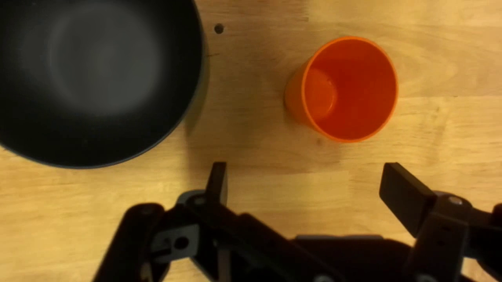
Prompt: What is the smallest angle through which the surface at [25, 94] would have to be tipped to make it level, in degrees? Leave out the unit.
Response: 55

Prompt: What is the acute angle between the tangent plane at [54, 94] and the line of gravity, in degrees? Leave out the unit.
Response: 58

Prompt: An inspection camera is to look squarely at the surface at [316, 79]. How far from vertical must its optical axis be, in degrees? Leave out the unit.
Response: 2

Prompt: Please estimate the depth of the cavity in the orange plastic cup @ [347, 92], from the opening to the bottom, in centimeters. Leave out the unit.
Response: 8.6

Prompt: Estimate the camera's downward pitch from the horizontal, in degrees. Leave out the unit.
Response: 80

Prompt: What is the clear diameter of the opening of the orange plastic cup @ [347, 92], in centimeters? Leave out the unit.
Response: 7.2

